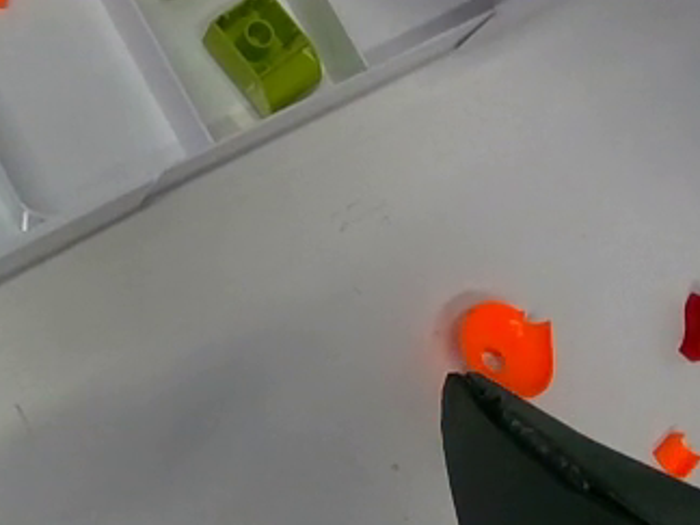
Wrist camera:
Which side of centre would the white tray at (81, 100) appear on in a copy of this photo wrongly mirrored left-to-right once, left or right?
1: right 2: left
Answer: 1
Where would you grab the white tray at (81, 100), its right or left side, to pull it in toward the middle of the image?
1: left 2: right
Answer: 2
